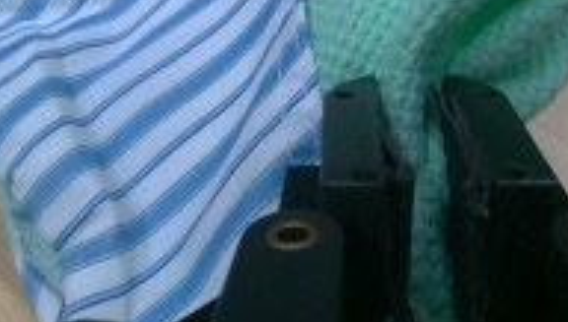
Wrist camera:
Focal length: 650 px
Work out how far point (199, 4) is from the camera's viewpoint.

12.9 cm.

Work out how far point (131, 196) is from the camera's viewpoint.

11.0 cm.

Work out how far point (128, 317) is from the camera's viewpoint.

10.0 cm.

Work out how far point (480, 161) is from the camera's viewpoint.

7.6 cm.

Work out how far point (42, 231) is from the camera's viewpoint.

10.6 cm.

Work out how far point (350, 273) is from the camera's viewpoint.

7.6 cm.

